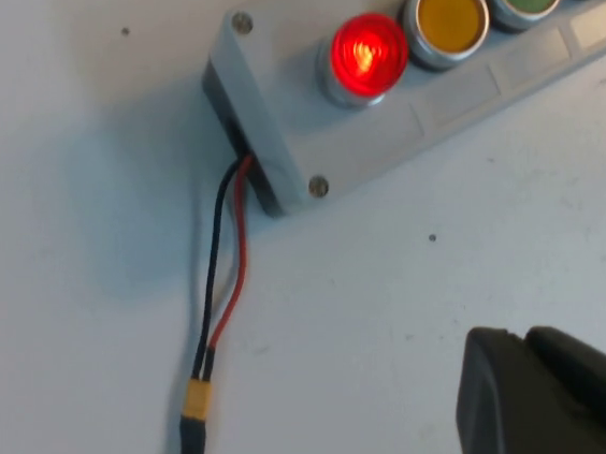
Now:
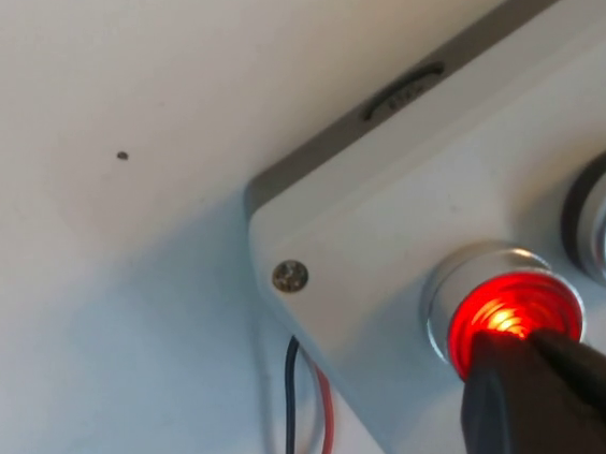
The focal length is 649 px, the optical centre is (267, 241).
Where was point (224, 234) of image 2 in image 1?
[185, 104]
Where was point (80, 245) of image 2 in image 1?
[81, 91]
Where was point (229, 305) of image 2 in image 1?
[180, 159]
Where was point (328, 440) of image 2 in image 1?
[238, 284]
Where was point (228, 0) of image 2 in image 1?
out of view
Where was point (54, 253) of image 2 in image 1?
[60, 93]
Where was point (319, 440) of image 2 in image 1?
[232, 284]
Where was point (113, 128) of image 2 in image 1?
[123, 14]
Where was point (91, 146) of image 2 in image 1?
[105, 23]
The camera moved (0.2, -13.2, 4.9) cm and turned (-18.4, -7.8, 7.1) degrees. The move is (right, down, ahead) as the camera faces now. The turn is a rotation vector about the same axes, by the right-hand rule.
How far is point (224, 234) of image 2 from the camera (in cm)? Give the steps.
Match in image 1: (185, 104)
Lens distortion: small
Without the rotation = (185, 104) rotated by (18.4, 7.8, -7.1) degrees = (237, -128)
Disparity in y = -128 − 234 = -362 px
Pixels from centre = -128 − 241 = -369 px
Depth = (focal length × move down − pixels from centre × move ahead) ÷ disparity = (649 × (-13.2) − (-369) × 4.9) ÷ (-362) = (-8566.8 − (-1808.1)) ÷ (-362) = -6758.7 ÷ (-362) = 18.7 cm
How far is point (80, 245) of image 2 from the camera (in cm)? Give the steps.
Match in image 1: (81, 91)
Lens distortion: small
Without the rotation = (81, 91) rotated by (18.4, 7.8, -7.1) degrees = (124, -122)
Disparity in y = -122 − 245 = -367 px
Pixels from centre = -122 − 241 = -363 px
Depth = (focal length × move down − pixels from centre × move ahead) ÷ disparity = (649 × (-13.2) − (-363) × 4.9) ÷ (-367) = (-8566.8 − (-1778.7)) ÷ (-367) = -6788.1 ÷ (-367) = 18.5 cm
